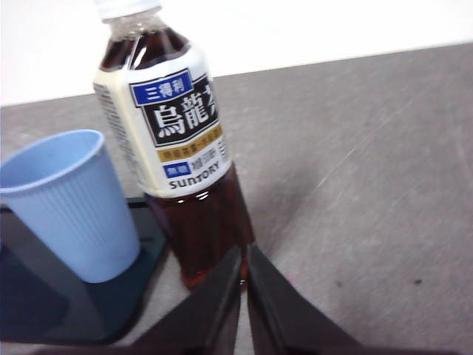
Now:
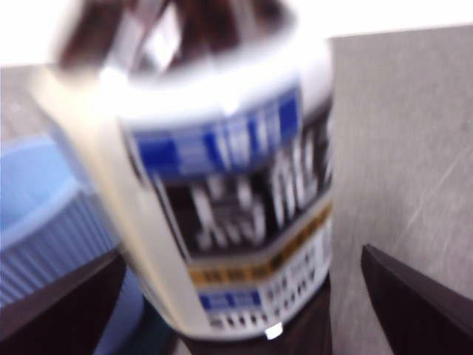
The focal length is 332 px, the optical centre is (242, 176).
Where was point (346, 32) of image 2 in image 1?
[296, 61]
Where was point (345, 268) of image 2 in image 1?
[277, 211]
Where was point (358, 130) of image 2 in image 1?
[296, 129]
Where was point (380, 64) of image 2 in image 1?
[319, 82]
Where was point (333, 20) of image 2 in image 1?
[284, 51]
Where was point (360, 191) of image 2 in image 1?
[292, 167]
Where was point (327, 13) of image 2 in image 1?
[278, 47]
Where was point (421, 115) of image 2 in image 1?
[342, 115]
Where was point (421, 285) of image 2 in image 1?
on the gripper
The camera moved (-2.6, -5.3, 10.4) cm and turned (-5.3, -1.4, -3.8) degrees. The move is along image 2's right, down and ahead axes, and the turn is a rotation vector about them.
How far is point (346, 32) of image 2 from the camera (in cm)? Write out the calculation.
Match in image 1: (296, 61)
Lens distortion: small
Corrected for the turn = (296, 61) rotated by (5.3, 1.4, 3.8) degrees = (315, 29)
Parallax in x = 315 - 346 = -31 px
Pixels from centre = 315 - 242 = 73 px
Depth = (focal length × move right - pixels from centre × move ahead) / parallax = (332 × (-2.6) - 73 × 10.4) / (-31) = (-863.2 - 759.2) / (-31) = -1622.4 / (-31) = 52.3 cm
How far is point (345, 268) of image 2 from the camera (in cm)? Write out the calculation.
Match in image 1: (277, 211)
Lens distortion: small
Corrected for the turn = (277, 211) rotated by (5.3, 1.4, 3.8) degrees = (284, 183)
Parallax in y = 183 - 268 = -85 px
Pixels from centre = 183 - 176 = 7 px
Depth = (focal length × move down - pixels from centre × move ahead) / parallax = (332 × (-5.3) - 7 × 10.4) / (-85) = (-1759.6 - 72.8) / (-85) = -1832.4 / (-85) = 21.6 cm
